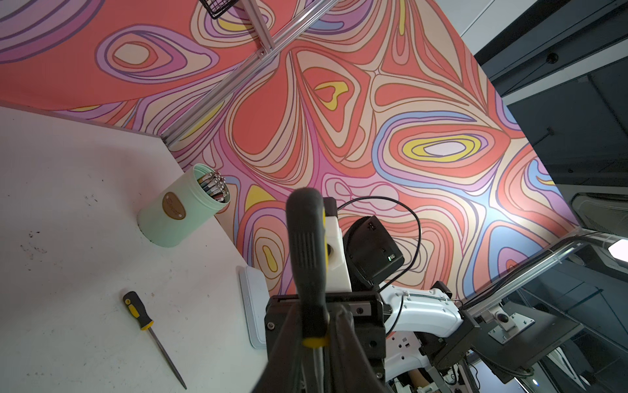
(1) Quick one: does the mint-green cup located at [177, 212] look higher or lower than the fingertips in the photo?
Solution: higher
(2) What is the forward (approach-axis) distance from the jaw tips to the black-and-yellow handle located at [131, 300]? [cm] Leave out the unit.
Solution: 17.4
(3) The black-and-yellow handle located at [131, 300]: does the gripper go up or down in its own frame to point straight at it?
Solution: down
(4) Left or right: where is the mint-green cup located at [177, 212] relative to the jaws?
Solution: left
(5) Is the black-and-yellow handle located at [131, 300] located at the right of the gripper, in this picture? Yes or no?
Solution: no
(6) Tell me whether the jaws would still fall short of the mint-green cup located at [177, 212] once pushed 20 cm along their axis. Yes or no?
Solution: yes
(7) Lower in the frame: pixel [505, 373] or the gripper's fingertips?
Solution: pixel [505, 373]
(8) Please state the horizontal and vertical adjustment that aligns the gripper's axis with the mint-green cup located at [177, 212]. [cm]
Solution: left by 27.7, then down by 14.2
